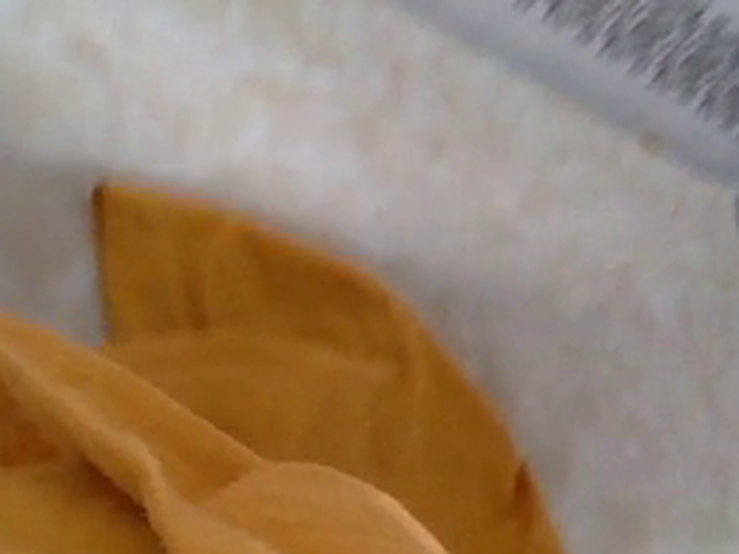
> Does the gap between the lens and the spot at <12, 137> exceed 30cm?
Yes
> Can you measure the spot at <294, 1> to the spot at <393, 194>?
11.2cm
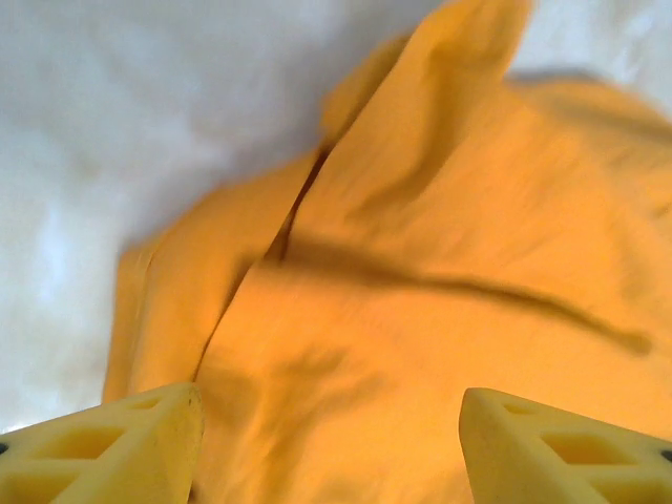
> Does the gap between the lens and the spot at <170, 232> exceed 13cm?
Yes
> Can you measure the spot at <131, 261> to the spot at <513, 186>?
16.8cm
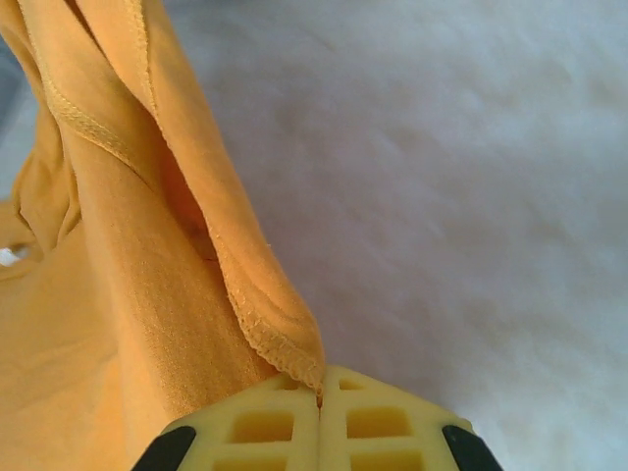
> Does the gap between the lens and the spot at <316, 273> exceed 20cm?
Yes
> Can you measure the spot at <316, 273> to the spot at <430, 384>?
12.4cm
